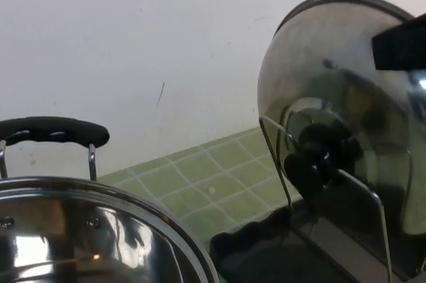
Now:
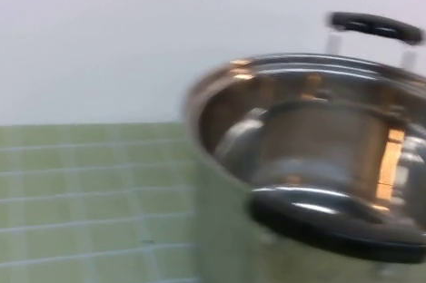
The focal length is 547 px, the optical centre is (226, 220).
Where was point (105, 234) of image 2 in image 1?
out of view
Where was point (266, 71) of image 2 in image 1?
out of view
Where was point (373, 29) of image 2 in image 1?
[44, 134]
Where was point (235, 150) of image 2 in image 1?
out of view
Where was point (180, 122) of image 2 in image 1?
out of view
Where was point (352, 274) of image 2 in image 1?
out of view
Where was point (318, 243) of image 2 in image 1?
out of view
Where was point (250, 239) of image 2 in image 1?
out of view
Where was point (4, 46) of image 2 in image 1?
out of view
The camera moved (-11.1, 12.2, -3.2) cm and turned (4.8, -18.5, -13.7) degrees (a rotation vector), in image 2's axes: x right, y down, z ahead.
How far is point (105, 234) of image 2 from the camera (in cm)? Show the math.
Same point in image 1: out of view, so can't triangulate
Depth ≈ 46.1 cm
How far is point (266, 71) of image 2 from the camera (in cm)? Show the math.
Same point in image 1: out of view, so can't triangulate
Depth ≈ 45.1 cm
